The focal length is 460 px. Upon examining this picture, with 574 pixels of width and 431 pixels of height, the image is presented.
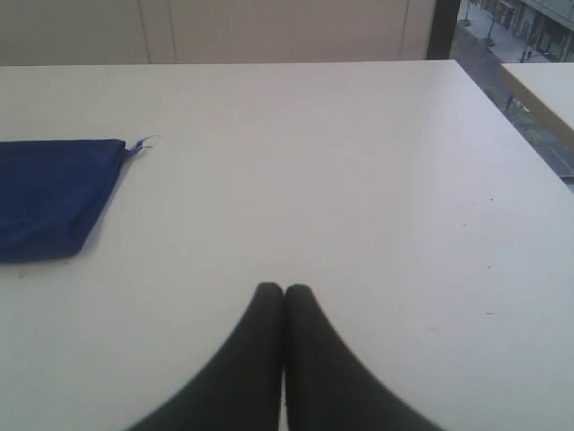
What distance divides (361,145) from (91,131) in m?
0.310

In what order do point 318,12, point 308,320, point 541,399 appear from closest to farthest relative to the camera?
1. point 308,320
2. point 541,399
3. point 318,12

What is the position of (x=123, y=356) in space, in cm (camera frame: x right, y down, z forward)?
(-10.4, 8.9, 29.9)

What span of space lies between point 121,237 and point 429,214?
0.863 ft

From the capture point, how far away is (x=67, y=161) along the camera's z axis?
18.03 inches

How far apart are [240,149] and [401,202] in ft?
0.600

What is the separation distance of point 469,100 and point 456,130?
8.7 centimetres

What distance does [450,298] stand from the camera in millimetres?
331

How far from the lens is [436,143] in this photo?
50.1 centimetres

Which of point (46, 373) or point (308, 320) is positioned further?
point (46, 373)

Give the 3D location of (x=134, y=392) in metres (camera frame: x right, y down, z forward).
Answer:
(-0.090, 0.104, 0.279)

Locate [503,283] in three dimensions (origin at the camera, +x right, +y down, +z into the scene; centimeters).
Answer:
(15.6, 4.9, 34.2)

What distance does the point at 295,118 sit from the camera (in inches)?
21.87

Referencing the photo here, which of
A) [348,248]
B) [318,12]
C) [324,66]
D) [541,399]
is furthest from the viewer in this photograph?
[318,12]

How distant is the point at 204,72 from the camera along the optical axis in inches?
26.87

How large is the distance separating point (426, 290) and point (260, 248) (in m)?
0.130

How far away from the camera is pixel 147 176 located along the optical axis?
1.514 feet

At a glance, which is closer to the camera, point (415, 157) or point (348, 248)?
point (348, 248)

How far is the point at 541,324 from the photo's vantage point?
311 mm

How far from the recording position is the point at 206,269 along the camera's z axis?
358mm

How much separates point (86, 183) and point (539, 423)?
0.390 m

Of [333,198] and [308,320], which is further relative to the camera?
[333,198]

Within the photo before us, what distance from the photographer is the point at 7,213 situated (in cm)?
39.2
